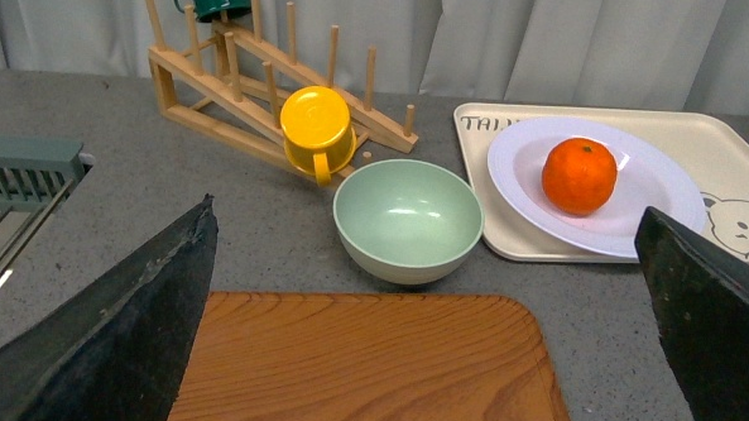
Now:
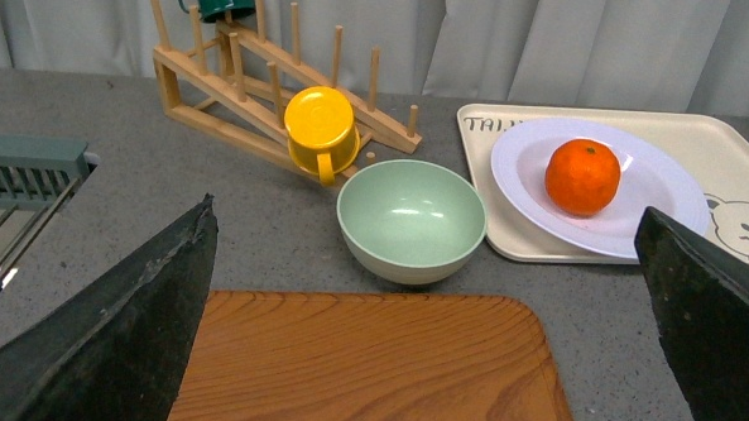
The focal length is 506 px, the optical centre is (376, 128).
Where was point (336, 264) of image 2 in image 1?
[333, 265]
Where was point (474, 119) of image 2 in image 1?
[471, 118]
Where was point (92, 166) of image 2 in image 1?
[88, 166]
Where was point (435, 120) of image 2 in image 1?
[431, 120]
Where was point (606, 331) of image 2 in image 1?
[603, 330]
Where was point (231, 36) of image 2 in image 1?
[227, 35]
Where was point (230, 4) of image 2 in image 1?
[226, 3]
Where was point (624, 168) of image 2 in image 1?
[621, 167]
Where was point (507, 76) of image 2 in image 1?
[503, 75]
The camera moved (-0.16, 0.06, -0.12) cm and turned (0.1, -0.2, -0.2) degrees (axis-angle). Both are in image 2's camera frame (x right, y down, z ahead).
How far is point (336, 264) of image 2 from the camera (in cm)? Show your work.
Same point in image 1: (333, 265)
Lens distortion: small
Corrected for the turn = (333, 265) rotated by (-0.1, 0.2, 0.2) degrees = (334, 266)
Shift in x = 334 − 336 = -2 px, too small to triangulate
Estimated depth ≈ 46.6 cm
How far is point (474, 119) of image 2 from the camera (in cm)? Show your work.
Same point in image 1: (471, 118)
Lens distortion: small
Corrected for the turn = (471, 118) rotated by (-0.1, 0.2, 0.2) degrees = (473, 119)
Shift in x = 473 − 474 = -1 px, too small to triangulate
Estimated depth ≈ 69.9 cm
